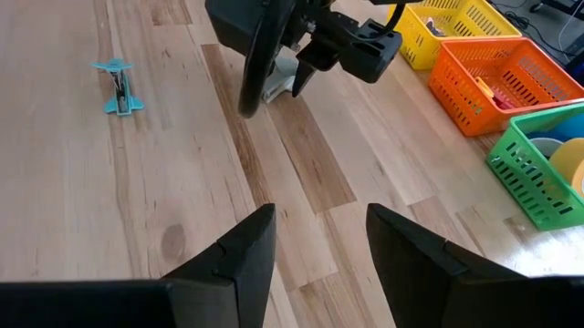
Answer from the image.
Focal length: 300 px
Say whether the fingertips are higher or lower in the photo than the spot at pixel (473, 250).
In the photo, the fingertips appear higher than the spot at pixel (473, 250).
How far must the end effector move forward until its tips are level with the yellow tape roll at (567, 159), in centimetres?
About 14.2 centimetres.
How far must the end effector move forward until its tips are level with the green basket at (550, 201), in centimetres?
About 14.1 centimetres.
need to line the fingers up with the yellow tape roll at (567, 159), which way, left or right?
Looks like right.
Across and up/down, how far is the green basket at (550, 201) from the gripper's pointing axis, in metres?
You'd move 0.218 metres to the right and 0.070 metres down.
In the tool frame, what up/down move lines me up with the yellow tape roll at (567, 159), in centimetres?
Shift 3.0 centimetres down.
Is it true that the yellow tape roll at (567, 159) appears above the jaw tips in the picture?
Yes.
